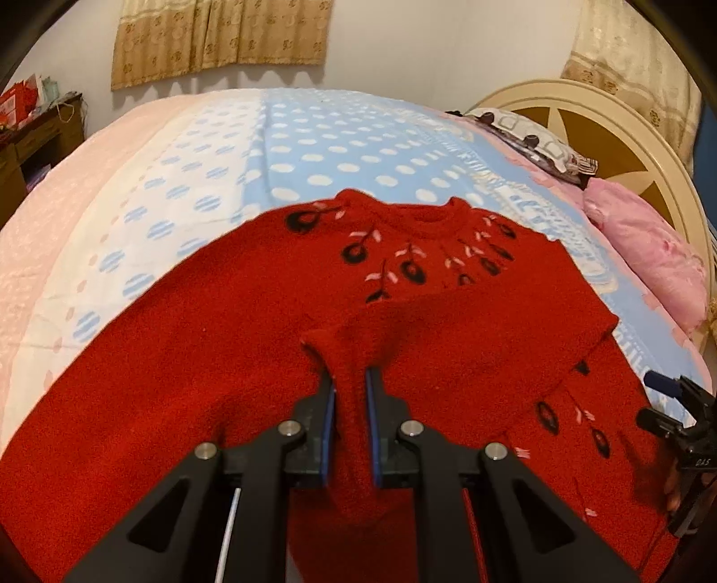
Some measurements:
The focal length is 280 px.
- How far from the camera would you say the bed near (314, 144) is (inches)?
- 15.1 in.
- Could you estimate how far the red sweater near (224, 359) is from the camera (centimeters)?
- 14.4 cm.
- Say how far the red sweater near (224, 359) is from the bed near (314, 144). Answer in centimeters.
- 37.7 cm.
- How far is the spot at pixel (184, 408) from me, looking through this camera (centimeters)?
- 11.8 cm.
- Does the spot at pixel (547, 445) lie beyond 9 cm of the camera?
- Yes.
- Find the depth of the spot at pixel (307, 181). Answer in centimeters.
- 29.9 cm.
